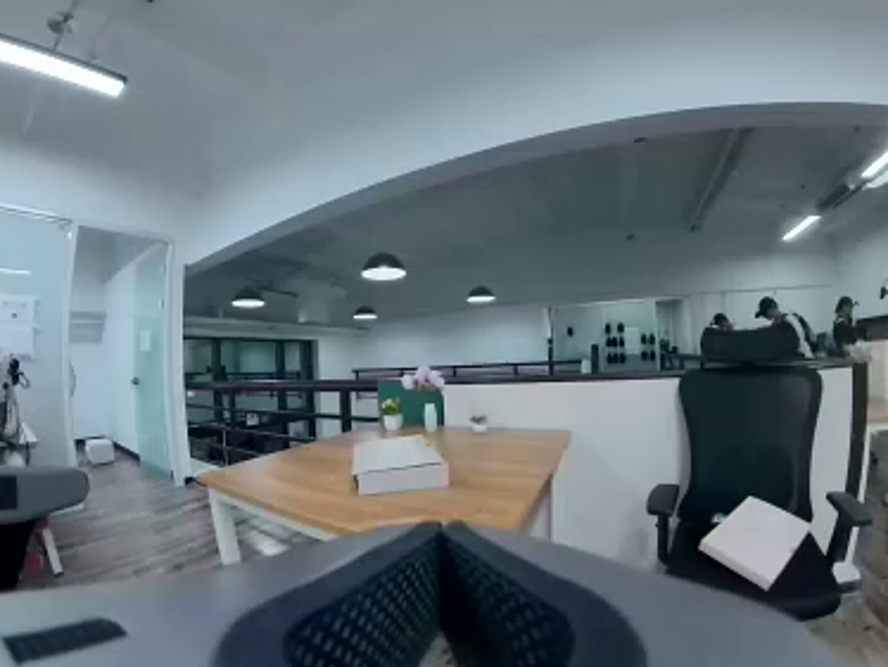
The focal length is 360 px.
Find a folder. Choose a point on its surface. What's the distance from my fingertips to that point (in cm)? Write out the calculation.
Where the fingertips would meet: at (427, 516), depth ≈ 10.7 cm
Folder: at (397, 466), depth ≈ 90.1 cm
Ahead = object depth - fingertip depth = 90.1 - 10.7 = 79.4 cm
Right of the fingertips ≈ -12.9 cm
Down from the fingertips ≈ 25.5 cm
Total distance = sqrt(ahead^2 + right^2 + down^2) = sqrt(79.4^2 + (-12.9)^2 + 25.5^2) = 84.4 cm
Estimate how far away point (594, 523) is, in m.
1.42
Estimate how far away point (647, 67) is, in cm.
132.0
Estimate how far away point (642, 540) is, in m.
1.32
